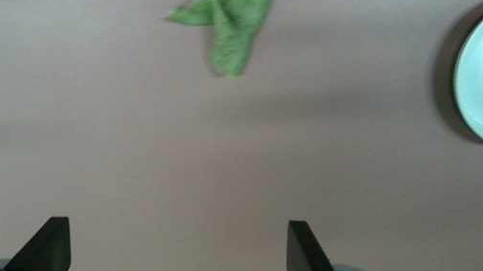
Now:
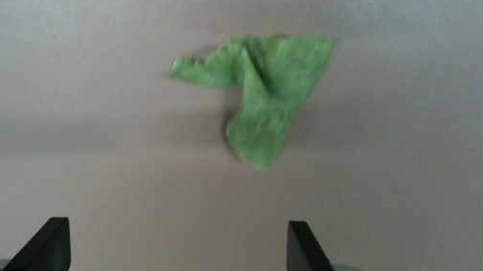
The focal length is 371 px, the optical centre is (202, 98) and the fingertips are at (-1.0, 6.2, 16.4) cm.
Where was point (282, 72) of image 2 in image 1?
[239, 9]
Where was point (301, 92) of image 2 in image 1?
[253, 22]
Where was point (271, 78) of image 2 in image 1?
[233, 15]
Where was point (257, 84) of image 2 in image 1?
[225, 19]
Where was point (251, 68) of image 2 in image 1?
[220, 9]
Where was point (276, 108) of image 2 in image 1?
[239, 35]
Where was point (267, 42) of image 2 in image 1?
out of view
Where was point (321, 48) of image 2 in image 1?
out of view
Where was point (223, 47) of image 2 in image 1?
out of view
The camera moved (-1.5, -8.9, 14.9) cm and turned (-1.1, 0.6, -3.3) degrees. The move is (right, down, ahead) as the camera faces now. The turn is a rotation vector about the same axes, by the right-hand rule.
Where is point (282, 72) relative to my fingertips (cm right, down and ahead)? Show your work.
Same point in image 1: (239, 9)
Lens distortion: small
With the camera's turn undone = (239, 9) rotated by (1.1, -0.6, 3.3) degrees = (241, 4)
Shift in y = 4 − 72 = -68 px
Pixels from centre = 4 − 98 = -94 px
Depth = (focal length × move down − pixels from centre × move ahead) ÷ shift = (371 × (-8.9) − (-94) × 14.9) ÷ (-68) = (-3301.9 − (-1400.6)) ÷ (-68) = -1901.3 ÷ (-68) = 28.0 cm
Right of the camera = (x − centre x) × depth ÷ focal length = (282 − 202) × 28.0 ÷ 371 = 6.0 cm
Down from the camera = (y − centre y) × depth ÷ focal length = (72 − 98) × 28.0 ÷ 371 = -2.0 cm
Offset = (right, down, depth) − fingertips = (6.0, -2.0, 28.0) − (-1.0, 6.2, 16.4) = (7.0, -8.2, 11.6) cm
Would the fingertips close on that exact spot? no
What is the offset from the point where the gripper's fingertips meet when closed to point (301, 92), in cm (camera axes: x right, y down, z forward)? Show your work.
Same point in image 1: (253, 22)
Lens distortion: small
With the camera's turn undone = (253, 22) rotated by (1.1, -0.6, 3.3) degrees = (254, 18)
Shift in y = 18 − 92 = -74 px
Pixels from centre = 18 − 98 = -80 px
Depth = (focal length × move down − pixels from centre × move ahead) ÷ shift = (371 × (-8.9) − (-80) × 14.9) ÷ (-74) = (-3301.9 − (-1192)) ÷ (-74) = -2109.9 ÷ (-74) = 28.5 cm
Right of the camera = (x − centre x) × depth ÷ focal length = (301 − 202) × 28.5 ÷ 371 = 7.6 cm
Down from the camera = (y − centre y) × depth ÷ focal length = (92 − 98) × 28.5 ÷ 371 = -0.5 cm
Offset = (right, down, depth) − fingertips = (7.6, -0.5, 28.5) − (-1.0, 6.2, 16.4) = (8.6, -6.7, 12.1) cm
Would the fingertips close on that exact spot? no
